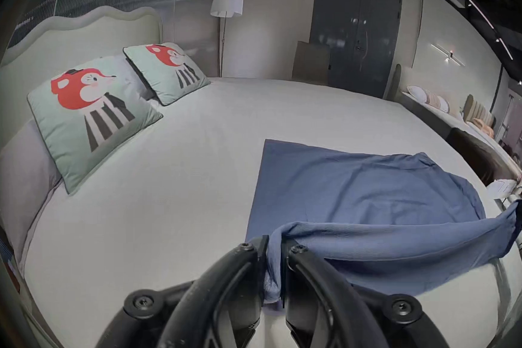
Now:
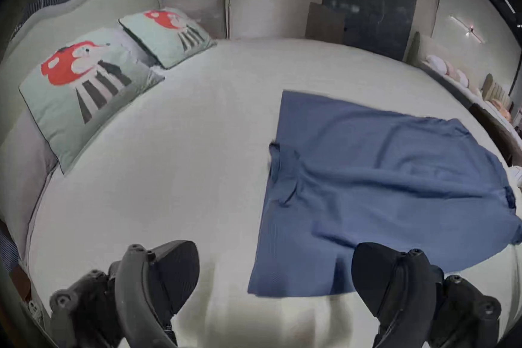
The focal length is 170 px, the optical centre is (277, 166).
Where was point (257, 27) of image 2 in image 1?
[248, 63]
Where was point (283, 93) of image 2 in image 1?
[265, 142]
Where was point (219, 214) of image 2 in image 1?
[213, 240]
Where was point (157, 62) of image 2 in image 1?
[156, 97]
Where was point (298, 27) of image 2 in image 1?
[286, 64]
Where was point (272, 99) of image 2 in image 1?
[255, 147]
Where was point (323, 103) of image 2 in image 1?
[298, 150]
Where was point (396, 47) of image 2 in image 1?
[379, 80]
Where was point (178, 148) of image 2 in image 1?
[179, 187]
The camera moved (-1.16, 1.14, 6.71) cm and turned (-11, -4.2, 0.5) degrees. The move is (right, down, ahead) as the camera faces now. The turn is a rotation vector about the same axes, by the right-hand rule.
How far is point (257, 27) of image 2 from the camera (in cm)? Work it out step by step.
Match in image 1: (248, 63)
Lens distortion: too large to triangulate
Depth by eye ≈ 187.8 cm
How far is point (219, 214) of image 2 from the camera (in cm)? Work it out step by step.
Match in image 1: (213, 240)
Lens distortion: too large to triangulate
Depth by eye ≈ 16.8 cm
